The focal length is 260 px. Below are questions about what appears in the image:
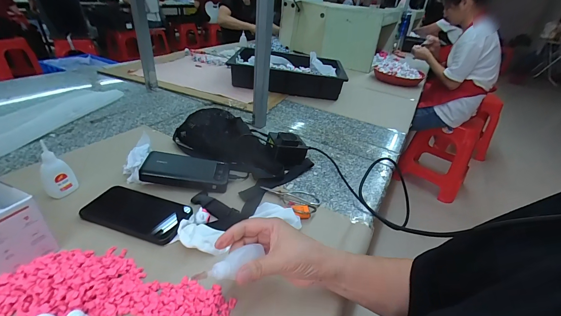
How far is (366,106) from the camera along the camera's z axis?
4.015ft

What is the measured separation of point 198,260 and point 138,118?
534 mm

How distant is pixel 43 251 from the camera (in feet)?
1.137

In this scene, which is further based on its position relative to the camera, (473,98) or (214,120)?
(473,98)

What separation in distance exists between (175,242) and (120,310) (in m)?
0.104

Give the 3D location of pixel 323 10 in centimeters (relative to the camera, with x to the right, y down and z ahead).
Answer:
(27.0, -93.8, 165.9)

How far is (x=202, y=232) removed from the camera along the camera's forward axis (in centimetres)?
38.7

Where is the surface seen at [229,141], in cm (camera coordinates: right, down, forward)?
(-11.2, -3.7, 57.2)

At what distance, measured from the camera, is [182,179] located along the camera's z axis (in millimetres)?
477

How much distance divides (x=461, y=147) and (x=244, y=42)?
1.638m

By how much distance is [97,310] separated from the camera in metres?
0.302

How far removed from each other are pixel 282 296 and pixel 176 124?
1.846ft

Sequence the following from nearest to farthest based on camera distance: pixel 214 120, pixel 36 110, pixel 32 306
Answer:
pixel 32 306 → pixel 214 120 → pixel 36 110

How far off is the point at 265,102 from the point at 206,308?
0.556 m

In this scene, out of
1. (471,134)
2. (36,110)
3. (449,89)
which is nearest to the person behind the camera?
(36,110)

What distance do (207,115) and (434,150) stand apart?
2070 millimetres

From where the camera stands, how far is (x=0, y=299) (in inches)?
11.61

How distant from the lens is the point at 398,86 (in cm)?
130.3

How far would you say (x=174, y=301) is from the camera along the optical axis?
1.024 ft

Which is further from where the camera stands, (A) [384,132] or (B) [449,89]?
(B) [449,89]

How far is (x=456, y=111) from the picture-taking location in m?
1.580

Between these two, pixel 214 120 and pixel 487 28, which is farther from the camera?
pixel 487 28

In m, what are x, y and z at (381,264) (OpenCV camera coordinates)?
(0.128, 0.135, 0.332)
